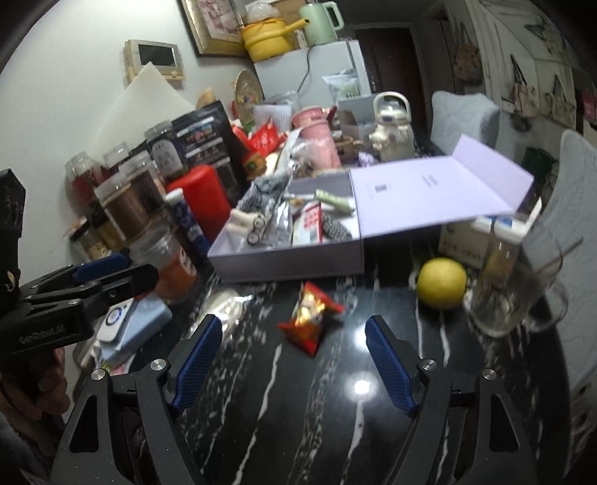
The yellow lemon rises 54 mm from the table.
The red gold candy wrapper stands 34 mm high.
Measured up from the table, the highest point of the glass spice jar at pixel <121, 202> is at 219 mm.
